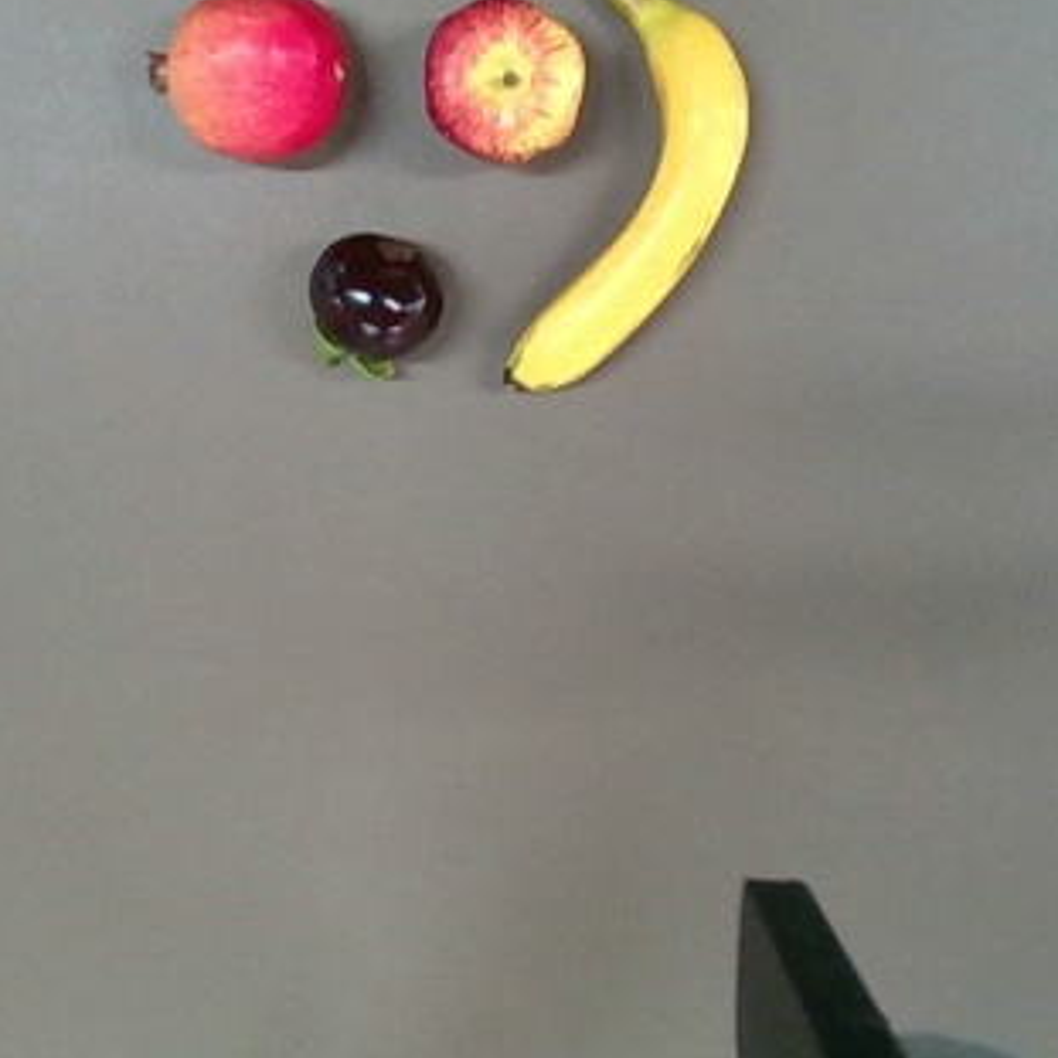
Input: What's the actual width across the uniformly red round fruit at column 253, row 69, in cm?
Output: approximately 8 centimeters
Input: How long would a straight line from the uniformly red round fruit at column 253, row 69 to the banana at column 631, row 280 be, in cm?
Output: approximately 19 centimeters
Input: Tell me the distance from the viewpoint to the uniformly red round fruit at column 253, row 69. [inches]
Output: approximately 22 inches
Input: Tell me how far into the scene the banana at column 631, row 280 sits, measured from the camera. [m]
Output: approximately 0.59 meters
